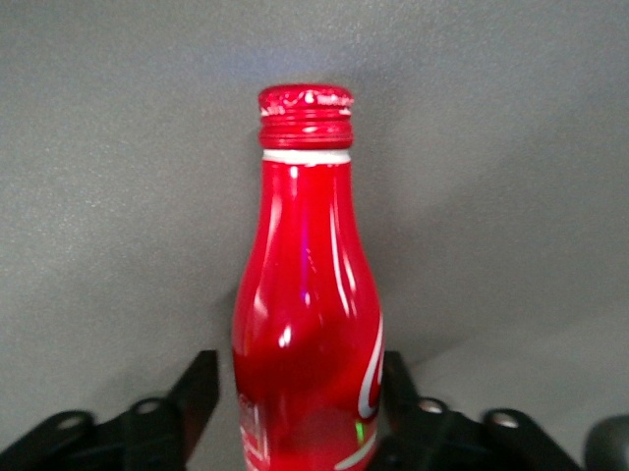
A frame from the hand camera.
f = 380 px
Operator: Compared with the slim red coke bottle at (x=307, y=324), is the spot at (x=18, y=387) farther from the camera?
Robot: Yes
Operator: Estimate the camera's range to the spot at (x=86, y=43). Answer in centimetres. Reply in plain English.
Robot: Its depth is about 12.7 cm.
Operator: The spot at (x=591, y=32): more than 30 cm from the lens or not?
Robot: No
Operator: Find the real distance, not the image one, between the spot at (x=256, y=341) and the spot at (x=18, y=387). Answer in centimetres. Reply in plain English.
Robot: approx 11.7 cm
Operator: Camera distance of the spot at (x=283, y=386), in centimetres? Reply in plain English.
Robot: Somewhere near 11.6 cm.
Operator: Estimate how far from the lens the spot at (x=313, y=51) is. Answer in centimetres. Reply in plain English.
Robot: The depth is 13.2 cm.
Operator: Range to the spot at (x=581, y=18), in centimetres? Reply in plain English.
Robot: I'd say 13.3 cm.
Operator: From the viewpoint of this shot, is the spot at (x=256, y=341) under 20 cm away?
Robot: Yes
